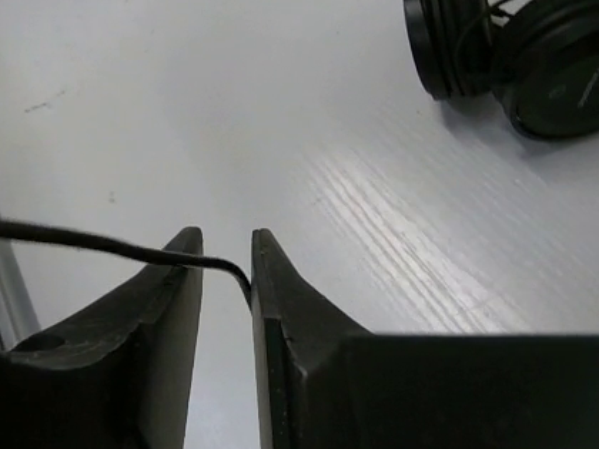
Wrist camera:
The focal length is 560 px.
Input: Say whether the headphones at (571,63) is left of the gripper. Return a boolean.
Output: false
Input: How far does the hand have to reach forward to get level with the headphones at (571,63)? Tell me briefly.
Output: The along-axis distance from the fingertips to the headphones at (571,63) works out to 9.2 cm.
